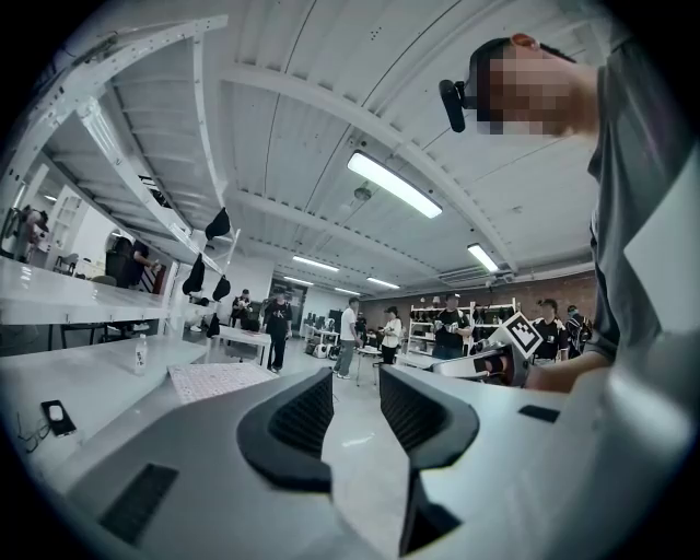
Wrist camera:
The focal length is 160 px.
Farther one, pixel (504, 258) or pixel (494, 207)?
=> pixel (504, 258)
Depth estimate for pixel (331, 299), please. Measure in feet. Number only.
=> 16.4
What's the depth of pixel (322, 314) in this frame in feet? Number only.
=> 15.9
